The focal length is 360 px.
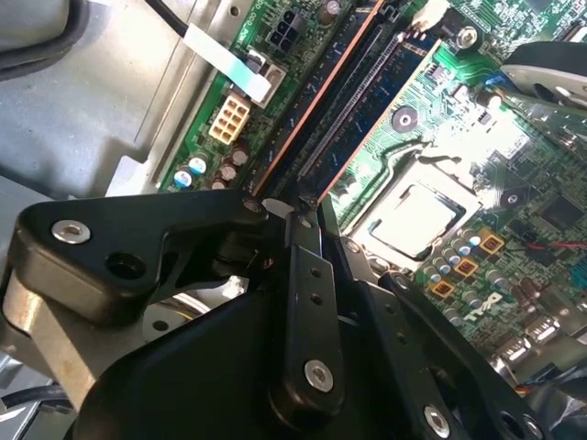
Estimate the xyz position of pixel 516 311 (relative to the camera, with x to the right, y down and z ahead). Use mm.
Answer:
(143, 59, 229)

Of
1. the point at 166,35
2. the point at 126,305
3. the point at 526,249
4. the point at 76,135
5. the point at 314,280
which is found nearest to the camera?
the point at 126,305

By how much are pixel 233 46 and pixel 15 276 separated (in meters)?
0.119

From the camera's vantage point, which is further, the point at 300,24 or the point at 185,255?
the point at 300,24

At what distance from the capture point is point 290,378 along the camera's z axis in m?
0.060

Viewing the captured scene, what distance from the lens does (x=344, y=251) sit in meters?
0.122

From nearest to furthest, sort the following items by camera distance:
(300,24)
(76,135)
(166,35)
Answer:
(300,24) < (166,35) < (76,135)

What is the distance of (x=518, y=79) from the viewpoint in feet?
0.428

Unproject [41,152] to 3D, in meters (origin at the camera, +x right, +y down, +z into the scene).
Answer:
(-0.128, -0.034, 0.183)

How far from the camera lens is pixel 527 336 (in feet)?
0.779

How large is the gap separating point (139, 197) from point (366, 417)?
0.070 m

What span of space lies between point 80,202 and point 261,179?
8.3 centimetres

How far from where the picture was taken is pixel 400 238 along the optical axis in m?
0.191

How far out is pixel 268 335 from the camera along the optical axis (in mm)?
75

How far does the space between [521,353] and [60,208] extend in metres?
0.275

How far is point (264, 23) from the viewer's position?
144mm

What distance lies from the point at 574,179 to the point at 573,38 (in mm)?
70

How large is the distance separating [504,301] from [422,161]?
0.118m

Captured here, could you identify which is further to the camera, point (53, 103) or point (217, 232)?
point (53, 103)

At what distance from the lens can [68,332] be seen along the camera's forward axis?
6.2cm

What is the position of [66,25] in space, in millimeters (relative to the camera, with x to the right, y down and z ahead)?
(-94, -81, 150)

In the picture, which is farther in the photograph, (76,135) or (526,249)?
(526,249)

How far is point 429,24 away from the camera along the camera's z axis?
12.9 centimetres
